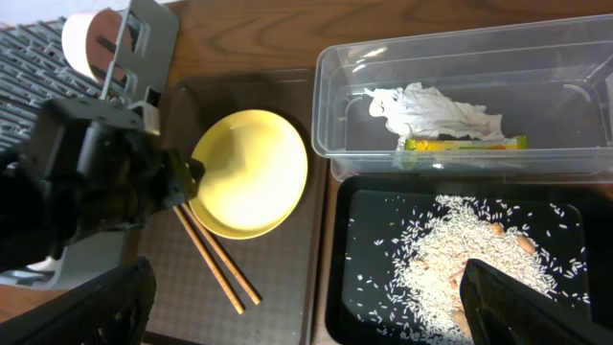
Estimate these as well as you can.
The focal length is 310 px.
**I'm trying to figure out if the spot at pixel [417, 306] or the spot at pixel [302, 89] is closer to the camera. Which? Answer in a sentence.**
Depth-wise, of the spot at pixel [417, 306] and the spot at pixel [302, 89], the nearer is the spot at pixel [417, 306].

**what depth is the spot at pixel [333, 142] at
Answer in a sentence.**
Looking through the camera, the spot at pixel [333, 142] is about 35.2 centimetres away.

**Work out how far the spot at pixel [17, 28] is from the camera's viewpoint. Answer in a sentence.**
From where the picture was taken, the spot at pixel [17, 28] is about 62.9 centimetres away.

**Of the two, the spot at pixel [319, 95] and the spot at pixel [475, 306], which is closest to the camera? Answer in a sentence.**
Of the spot at pixel [319, 95] and the spot at pixel [475, 306], the lower depth value goes to the spot at pixel [475, 306].

